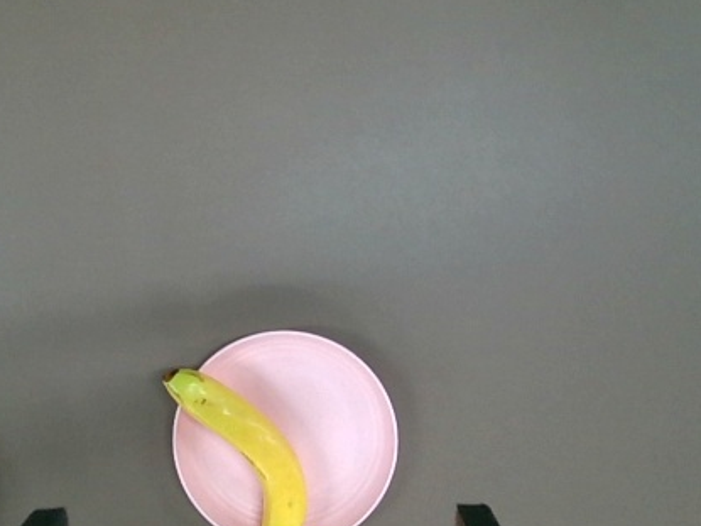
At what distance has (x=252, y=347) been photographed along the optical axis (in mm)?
577

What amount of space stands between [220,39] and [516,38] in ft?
0.86

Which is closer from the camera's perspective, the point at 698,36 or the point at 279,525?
the point at 279,525

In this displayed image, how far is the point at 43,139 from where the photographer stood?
56.9 centimetres

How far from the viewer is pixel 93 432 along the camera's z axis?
58.0 cm

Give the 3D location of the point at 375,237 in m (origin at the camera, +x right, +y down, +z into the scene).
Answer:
(0.022, -0.022, 0.590)

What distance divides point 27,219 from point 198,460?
10.48 inches

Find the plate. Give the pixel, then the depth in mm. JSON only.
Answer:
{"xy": [345, 413], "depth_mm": 588}

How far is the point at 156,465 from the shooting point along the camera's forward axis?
23.03 inches

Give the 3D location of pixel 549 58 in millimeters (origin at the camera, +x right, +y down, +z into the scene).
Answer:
(175, -181, 594)

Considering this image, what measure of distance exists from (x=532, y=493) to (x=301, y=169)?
363 mm

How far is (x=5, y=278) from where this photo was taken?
570 millimetres

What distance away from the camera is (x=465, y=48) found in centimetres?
58.9

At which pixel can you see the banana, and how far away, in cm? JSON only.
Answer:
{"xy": [271, 457], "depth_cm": 55.5}

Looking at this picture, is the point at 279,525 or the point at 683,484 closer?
the point at 279,525

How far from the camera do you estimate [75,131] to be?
570mm

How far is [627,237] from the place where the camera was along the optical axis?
60.3 centimetres

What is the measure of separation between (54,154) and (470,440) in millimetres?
456
